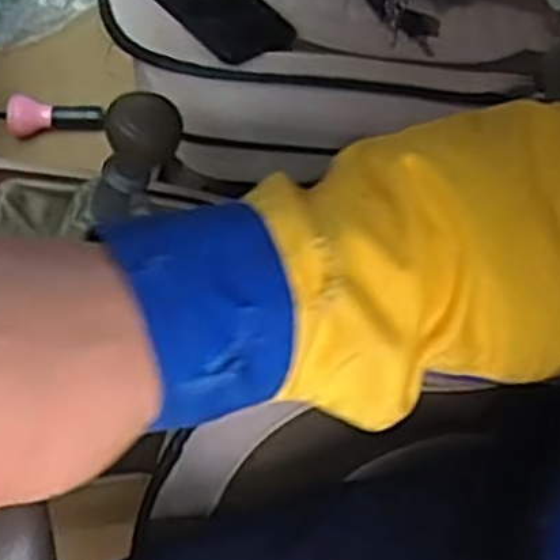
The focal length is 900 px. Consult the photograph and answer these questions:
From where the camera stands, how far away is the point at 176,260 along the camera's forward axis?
270mm

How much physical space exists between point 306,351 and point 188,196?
20.20 inches

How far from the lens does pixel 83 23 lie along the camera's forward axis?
3.688 ft

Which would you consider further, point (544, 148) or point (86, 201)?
point (86, 201)

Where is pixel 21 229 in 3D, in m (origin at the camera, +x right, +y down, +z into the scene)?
(-0.202, -0.043, 0.744)

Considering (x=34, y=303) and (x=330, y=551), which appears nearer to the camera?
(x=34, y=303)

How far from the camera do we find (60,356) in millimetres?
252

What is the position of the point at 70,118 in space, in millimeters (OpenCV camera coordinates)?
(-240, -188, 1063)

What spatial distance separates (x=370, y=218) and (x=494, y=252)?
0.047 m

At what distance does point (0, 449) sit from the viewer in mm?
249

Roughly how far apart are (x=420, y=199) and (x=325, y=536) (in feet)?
0.877

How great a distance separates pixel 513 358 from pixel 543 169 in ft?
0.246

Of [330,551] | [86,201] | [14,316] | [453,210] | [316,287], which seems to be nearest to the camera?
[14,316]

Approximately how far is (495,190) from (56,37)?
36.41 inches

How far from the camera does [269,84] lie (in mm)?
733

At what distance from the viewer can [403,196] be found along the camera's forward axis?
0.312 metres

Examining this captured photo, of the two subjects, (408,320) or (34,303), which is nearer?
(34,303)

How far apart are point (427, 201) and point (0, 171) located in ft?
1.769

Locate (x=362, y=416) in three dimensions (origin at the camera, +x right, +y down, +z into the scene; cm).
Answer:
(3.1, 5.0, 34.3)

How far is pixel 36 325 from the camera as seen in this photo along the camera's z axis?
252mm

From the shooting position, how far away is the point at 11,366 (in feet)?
0.810

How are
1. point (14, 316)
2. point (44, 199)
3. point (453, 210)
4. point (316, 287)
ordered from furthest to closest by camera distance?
point (44, 199) → point (453, 210) → point (316, 287) → point (14, 316)

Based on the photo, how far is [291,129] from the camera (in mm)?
739
